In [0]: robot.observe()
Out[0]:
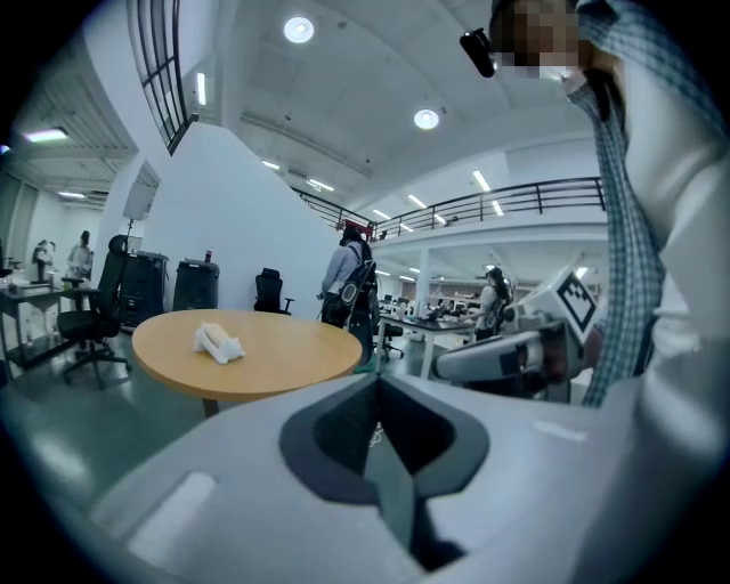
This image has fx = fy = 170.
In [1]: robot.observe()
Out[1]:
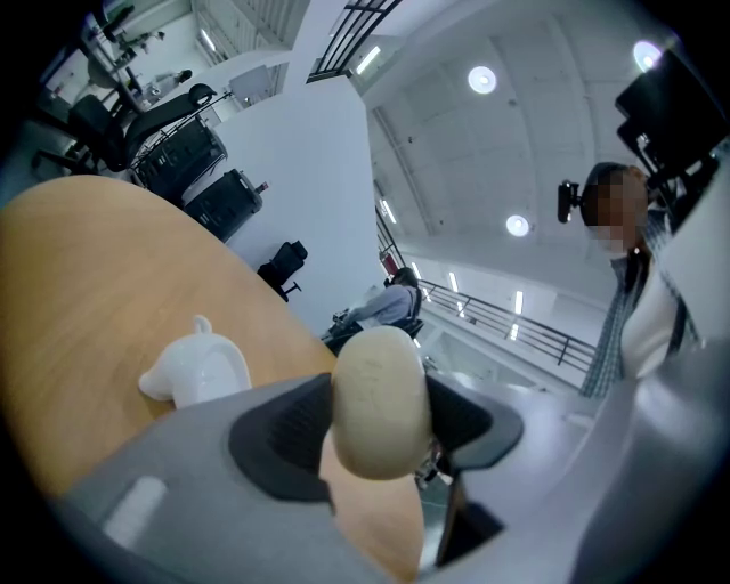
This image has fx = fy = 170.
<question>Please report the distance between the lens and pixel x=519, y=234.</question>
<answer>2.95 meters</answer>
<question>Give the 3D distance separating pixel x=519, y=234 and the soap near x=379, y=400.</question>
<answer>4.54 meters</answer>
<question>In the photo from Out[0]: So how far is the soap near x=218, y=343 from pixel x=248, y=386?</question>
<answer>0.17 meters</answer>
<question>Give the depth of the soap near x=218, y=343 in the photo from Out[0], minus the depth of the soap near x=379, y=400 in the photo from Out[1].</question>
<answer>0.29 meters</answer>
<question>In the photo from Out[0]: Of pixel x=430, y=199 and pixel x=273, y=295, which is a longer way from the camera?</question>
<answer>pixel x=430, y=199</answer>
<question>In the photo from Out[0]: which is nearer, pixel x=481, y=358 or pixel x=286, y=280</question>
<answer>pixel x=481, y=358</answer>
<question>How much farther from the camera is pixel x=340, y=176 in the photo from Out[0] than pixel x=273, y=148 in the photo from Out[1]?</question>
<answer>3.96 meters</answer>
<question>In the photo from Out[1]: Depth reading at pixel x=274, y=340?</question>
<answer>0.38 meters</answer>
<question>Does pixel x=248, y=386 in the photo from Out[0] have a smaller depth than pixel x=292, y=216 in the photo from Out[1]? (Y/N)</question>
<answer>Y</answer>
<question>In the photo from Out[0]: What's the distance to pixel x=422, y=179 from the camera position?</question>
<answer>4.42 meters</answer>
